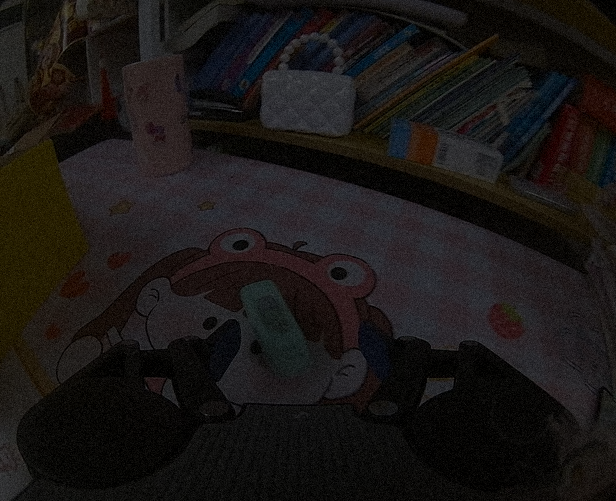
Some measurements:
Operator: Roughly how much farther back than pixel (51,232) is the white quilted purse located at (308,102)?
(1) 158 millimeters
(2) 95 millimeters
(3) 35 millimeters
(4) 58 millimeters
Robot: (1) 158 millimeters
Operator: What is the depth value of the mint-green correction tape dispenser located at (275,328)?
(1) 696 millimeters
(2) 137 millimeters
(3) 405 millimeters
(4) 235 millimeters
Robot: (2) 137 millimeters
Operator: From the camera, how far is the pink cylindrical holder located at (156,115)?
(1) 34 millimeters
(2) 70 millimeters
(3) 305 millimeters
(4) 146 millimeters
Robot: (3) 305 millimeters
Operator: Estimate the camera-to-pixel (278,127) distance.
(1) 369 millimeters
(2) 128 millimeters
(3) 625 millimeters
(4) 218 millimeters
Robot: (1) 369 millimeters
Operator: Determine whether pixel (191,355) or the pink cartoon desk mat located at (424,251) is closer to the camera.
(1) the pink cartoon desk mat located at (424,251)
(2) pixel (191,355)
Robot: (2) pixel (191,355)
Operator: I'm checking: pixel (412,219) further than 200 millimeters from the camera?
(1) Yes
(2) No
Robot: (1) Yes
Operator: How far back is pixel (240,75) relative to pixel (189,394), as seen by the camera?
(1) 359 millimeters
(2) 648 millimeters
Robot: (1) 359 millimeters
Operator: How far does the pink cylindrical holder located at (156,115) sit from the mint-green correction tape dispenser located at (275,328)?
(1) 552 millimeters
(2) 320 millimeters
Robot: (2) 320 millimeters
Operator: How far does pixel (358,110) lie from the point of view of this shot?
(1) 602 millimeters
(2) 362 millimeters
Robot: (2) 362 millimeters
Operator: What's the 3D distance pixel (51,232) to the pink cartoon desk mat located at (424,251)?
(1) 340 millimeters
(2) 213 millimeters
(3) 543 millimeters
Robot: (1) 340 millimeters
